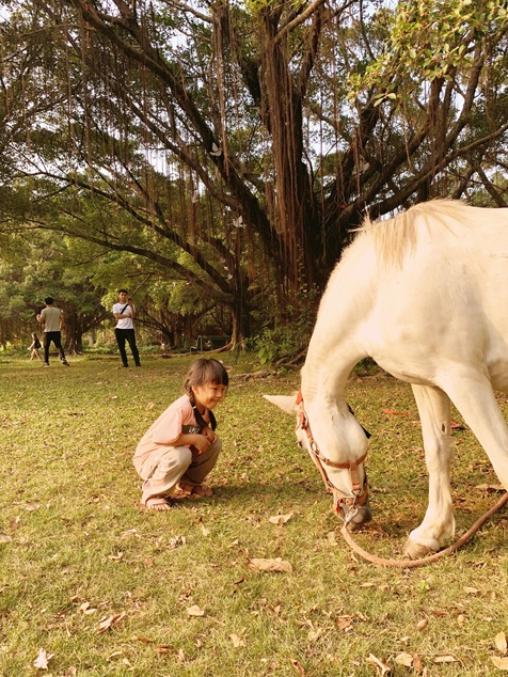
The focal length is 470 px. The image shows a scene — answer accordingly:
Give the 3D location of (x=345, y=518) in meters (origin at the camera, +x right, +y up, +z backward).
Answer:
(0.49, -0.97, -2.50)

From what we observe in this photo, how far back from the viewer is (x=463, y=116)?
7.91 m

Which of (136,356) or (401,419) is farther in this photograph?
(136,356)

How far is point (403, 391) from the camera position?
6974mm

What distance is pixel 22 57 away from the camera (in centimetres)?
717

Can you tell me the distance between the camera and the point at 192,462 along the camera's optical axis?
10.6ft

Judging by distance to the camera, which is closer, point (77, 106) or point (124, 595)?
point (124, 595)

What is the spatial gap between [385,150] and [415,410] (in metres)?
5.08

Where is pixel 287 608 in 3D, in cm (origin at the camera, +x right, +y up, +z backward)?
(14, -115, -199)

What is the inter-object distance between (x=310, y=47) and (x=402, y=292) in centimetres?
558

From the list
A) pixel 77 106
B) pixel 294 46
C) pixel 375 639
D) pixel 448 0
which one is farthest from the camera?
pixel 77 106

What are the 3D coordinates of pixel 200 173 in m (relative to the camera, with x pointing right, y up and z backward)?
(-0.91, 2.80, -7.95)

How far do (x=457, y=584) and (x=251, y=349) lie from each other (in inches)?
350

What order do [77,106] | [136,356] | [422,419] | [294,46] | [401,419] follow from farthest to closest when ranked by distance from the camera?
[136,356], [77,106], [294,46], [401,419], [422,419]

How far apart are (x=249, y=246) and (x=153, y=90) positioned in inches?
114

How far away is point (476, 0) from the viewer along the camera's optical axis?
3.52 meters

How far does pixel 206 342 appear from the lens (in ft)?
69.1

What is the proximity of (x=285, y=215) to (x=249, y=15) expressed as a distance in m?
3.60

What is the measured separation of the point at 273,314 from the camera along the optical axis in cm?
909

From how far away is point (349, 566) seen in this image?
2.28 m

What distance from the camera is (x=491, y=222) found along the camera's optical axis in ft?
7.10

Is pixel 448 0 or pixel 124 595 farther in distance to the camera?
pixel 448 0

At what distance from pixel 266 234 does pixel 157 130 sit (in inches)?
94.9
